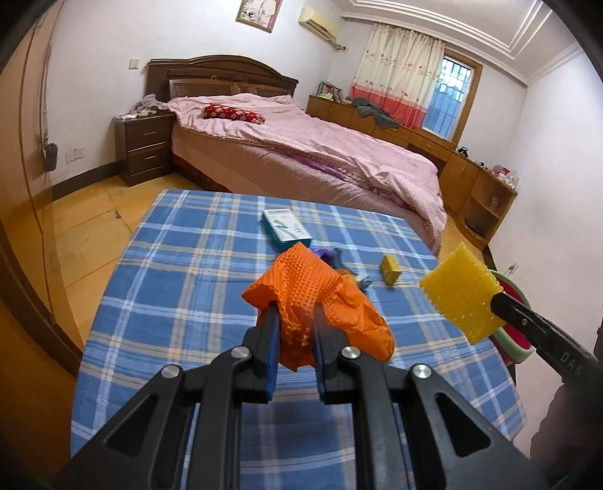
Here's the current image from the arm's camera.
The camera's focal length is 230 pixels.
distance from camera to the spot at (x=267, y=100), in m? 2.127 meters.
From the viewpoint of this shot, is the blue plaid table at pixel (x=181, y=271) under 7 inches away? No.
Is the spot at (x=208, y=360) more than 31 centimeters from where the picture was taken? No.
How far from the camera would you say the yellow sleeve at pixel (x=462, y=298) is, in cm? 15.5 centimeters.
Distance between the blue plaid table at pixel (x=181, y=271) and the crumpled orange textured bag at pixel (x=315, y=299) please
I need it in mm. 206 millimeters.
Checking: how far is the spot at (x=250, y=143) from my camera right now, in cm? 115.1 centimeters.
